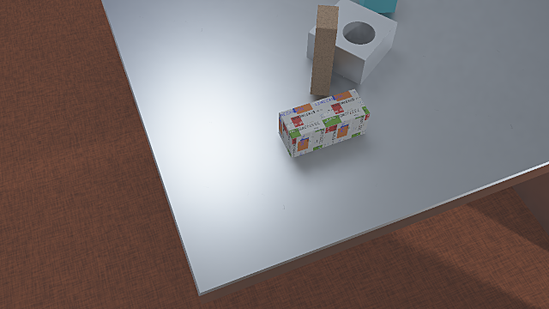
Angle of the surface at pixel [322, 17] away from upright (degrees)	90°
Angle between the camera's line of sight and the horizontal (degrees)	56°
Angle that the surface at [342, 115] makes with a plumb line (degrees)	90°
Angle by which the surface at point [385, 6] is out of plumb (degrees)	0°
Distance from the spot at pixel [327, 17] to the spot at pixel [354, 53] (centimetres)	8 centimeters
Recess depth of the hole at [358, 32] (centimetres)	3 centimeters
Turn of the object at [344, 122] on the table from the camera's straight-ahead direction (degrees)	68°
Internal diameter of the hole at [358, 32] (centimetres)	4 centimeters
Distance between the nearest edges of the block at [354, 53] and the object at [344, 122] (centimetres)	4 centimeters
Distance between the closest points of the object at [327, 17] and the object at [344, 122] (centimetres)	3 centimeters
